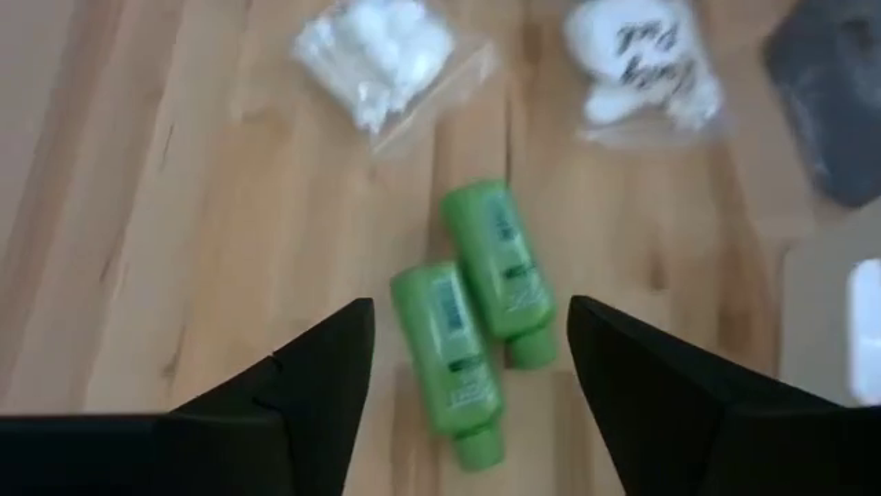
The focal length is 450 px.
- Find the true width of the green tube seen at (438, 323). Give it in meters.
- A gripper closing on the green tube seen at (438, 323) needs an opening of about 0.03 meters.
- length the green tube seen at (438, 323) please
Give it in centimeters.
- The actual length of the green tube seen at (438, 323) is close to 10 centimeters.
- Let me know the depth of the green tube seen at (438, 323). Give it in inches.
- The camera is separated from the green tube seen at (438, 323) by 9 inches.
